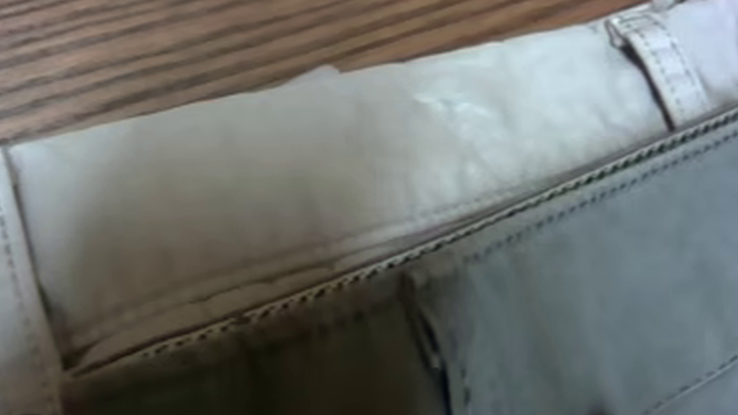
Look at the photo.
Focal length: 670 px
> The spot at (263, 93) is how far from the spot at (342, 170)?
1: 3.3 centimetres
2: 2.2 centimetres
2
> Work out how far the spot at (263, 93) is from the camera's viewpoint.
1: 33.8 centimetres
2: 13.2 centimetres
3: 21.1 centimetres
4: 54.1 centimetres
2
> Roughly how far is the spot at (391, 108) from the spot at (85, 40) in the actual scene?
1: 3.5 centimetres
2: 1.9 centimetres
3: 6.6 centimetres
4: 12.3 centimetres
3
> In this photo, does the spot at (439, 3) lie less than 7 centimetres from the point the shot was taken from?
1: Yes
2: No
2
